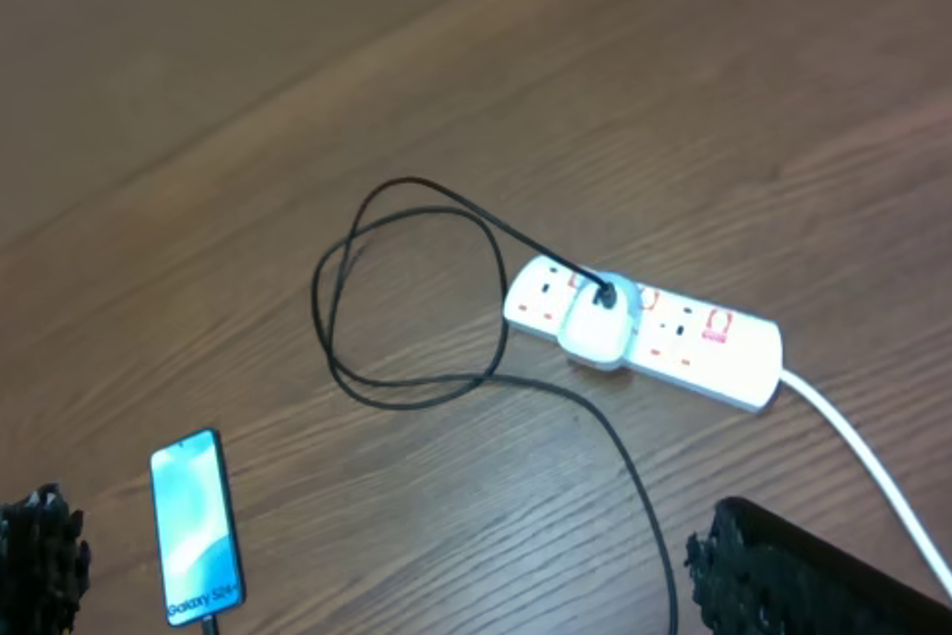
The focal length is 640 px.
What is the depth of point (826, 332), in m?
0.467
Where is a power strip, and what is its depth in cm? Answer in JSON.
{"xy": [671, 336], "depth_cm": 47.9}
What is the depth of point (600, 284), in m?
0.473
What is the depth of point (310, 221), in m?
0.670
